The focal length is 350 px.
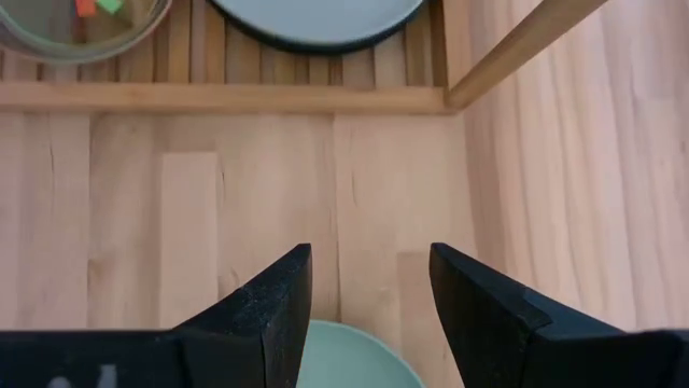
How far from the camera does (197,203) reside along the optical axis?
26.3 cm

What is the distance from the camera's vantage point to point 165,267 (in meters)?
0.256

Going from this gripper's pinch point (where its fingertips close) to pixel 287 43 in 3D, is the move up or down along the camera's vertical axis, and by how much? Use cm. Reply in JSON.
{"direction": "up", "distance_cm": 12.5}

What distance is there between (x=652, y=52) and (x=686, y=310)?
0.237 metres

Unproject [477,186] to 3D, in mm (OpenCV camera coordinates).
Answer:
(113, -9, 292)

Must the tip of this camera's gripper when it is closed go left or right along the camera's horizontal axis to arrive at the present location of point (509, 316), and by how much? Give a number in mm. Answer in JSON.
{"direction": "right", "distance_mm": 21}

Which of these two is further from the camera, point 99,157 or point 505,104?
point 505,104

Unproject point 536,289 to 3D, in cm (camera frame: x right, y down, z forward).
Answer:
(16.3, 7.7, 29.0)

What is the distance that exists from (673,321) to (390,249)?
260 mm

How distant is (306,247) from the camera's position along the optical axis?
102 millimetres

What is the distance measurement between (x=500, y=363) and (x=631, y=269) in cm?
32.3

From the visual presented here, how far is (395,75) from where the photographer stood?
0.943ft

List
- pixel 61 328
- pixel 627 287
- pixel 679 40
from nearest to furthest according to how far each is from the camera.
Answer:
pixel 61 328, pixel 627 287, pixel 679 40

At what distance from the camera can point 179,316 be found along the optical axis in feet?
0.831

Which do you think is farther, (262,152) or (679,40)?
(679,40)

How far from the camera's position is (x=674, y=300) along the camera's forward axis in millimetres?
303

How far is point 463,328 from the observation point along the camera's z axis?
0.271 ft

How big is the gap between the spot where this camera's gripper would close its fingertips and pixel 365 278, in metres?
0.170

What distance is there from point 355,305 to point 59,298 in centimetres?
21.4

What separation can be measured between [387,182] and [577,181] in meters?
0.172

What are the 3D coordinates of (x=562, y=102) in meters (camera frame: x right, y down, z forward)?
(0.197, -0.084, 0.308)

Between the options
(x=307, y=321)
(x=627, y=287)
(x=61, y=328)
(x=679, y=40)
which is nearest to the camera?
(x=307, y=321)

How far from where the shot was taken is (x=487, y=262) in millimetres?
286

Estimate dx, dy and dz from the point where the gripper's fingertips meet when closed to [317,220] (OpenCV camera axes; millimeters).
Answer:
(-30, -1, 163)

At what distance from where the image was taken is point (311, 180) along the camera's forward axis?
27.5 centimetres

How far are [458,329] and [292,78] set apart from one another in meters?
0.242

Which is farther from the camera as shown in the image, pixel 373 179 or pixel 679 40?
pixel 679 40
